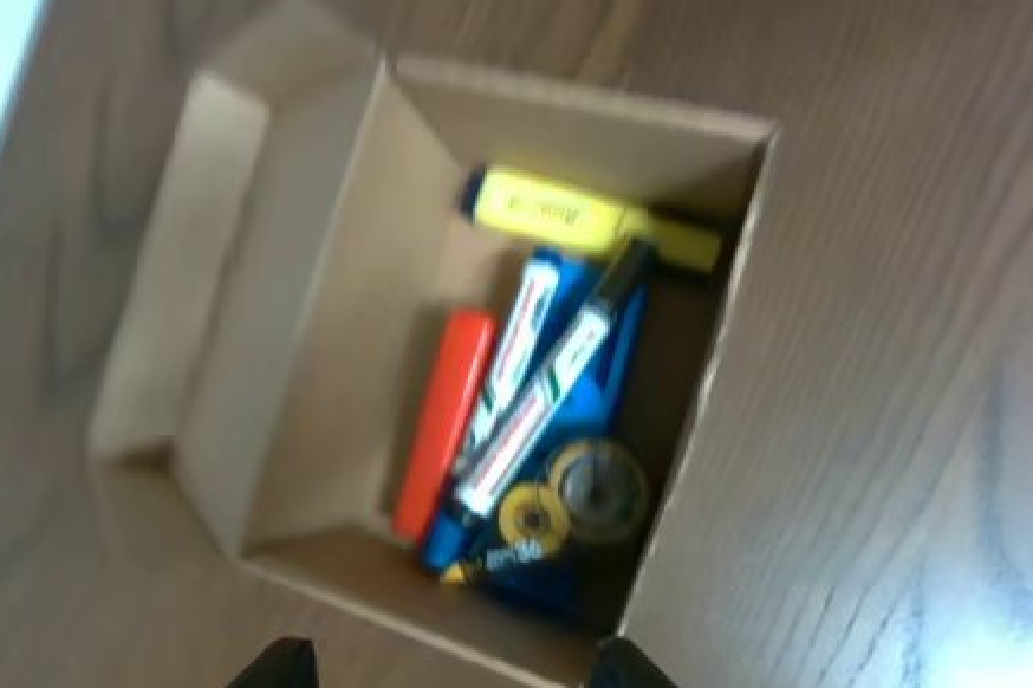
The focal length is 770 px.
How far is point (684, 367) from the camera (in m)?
0.330
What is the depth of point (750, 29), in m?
0.335
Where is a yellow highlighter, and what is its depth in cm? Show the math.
Pixel: (521, 204)
Opposite edges: (466, 187), (715, 263)
Apparent size = sqrt((715 - 466)**2 + (263 - 187)**2) = 260 px
Real size ~ 11.7 cm
Distance from the camera = focal length * real size / apparent size = 770 * 11.7 / 260 = 34.6 cm
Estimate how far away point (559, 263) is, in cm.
32.0
